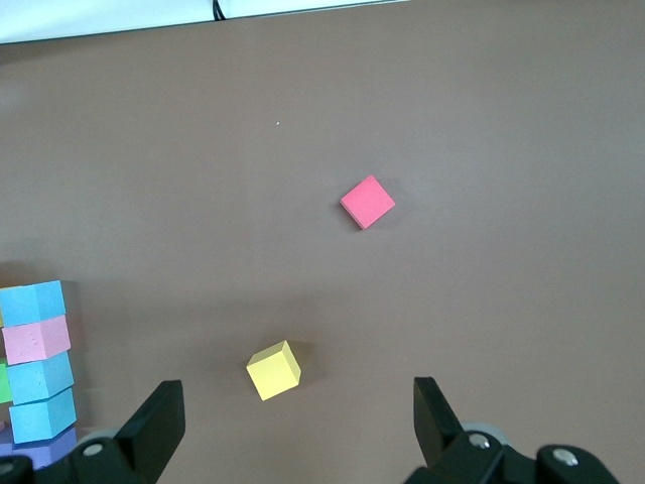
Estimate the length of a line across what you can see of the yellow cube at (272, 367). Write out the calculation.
Actual size ~ 7.1 cm
Edge pixels: (264, 350), (284, 391)
Apparent size = sqrt((284 - 264)**2 + (391 - 350)**2) = 46 px
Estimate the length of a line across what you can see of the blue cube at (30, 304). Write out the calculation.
Actual size ~ 5.7 cm
Edge pixels: (28, 286), (33, 321)
Apparent size = sqrt((33 - 28)**2 + (321 - 286)**2) = 35 px
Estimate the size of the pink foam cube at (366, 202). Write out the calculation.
Actual size ~ 6.2 cm
Edge pixels: (351, 215), (383, 189)
Apparent size = sqrt((383 - 351)**2 + (215 - 189)**2) = 41 px
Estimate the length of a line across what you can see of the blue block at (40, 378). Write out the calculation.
Actual size ~ 6.1 cm
Edge pixels: (36, 361), (46, 398)
Apparent size = sqrt((46 - 36)**2 + (398 - 361)**2) = 38 px
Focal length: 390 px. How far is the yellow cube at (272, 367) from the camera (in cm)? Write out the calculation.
Distance = focal length * actual size / apparent size = 390 * 7.1 / 46 = 60.2 cm
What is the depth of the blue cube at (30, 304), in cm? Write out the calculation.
Distance = focal length * actual size / apparent size = 390 * 5.7 / 35 = 63.5 cm
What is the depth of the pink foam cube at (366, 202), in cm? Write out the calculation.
Distance = focal length * actual size / apparent size = 390 * 6.2 / 41 = 59.0 cm
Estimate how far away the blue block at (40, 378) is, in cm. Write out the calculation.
Distance = focal length * actual size / apparent size = 390 * 6.1 / 38 = 62.6 cm
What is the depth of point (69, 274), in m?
0.667
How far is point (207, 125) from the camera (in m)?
0.651
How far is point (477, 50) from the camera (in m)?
0.633
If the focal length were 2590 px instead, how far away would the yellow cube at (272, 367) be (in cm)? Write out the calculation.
Distance = focal length * actual size / apparent size = 2590 * 7.1 / 46 = 399.8 cm
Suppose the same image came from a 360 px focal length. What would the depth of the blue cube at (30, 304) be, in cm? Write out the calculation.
Distance = focal length * actual size / apparent size = 360 * 5.7 / 35 = 58.6 cm
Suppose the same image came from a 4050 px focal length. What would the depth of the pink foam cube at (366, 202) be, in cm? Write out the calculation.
Distance = focal length * actual size / apparent size = 4050 * 6.2 / 41 = 612.4 cm
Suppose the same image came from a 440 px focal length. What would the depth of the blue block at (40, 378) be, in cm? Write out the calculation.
Distance = focal length * actual size / apparent size = 440 * 6.1 / 38 = 70.6 cm
